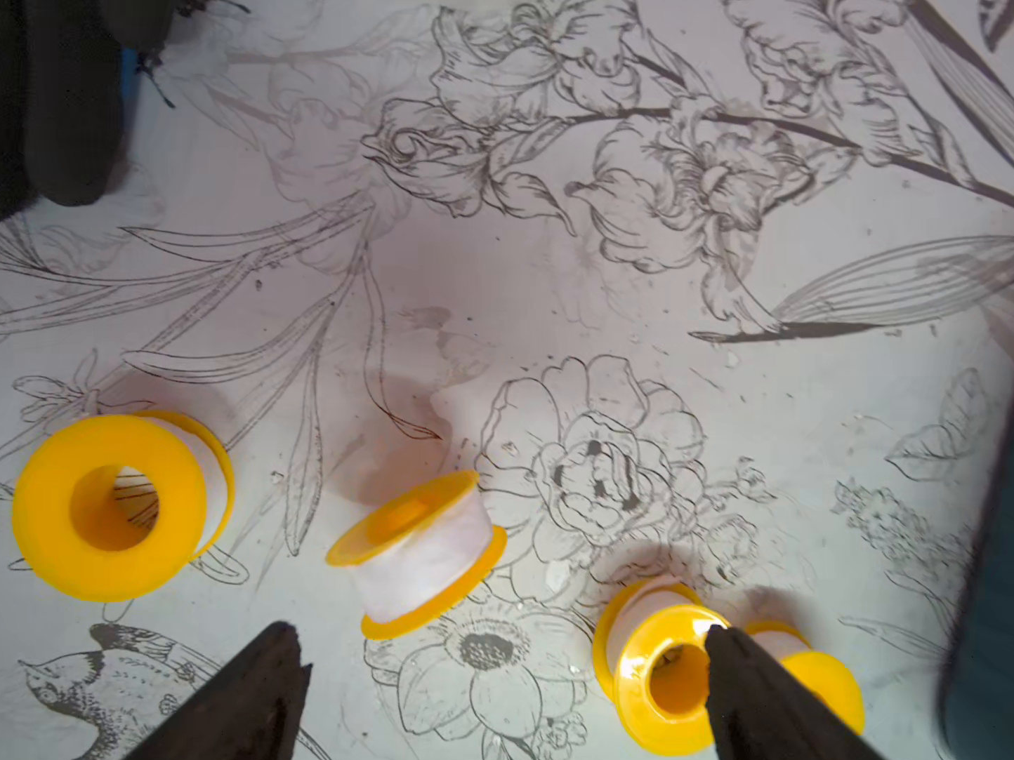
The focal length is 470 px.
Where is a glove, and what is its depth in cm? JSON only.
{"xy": [8, 128], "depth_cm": 15.9}
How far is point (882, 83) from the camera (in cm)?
22.7
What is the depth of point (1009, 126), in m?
0.238
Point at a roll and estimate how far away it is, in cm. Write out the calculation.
Position in the image: (106, 561)
Edges: (114, 415), (133, 598)
Size in pixels = sqrt((133 - 114)^2 + (598 - 415)^2) = 184 px
Actual size: about 5.8 cm
Distance = focal length * actual size / size in pixels = 470 * 5.8 / 184 = 14.8 cm
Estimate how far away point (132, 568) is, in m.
0.160
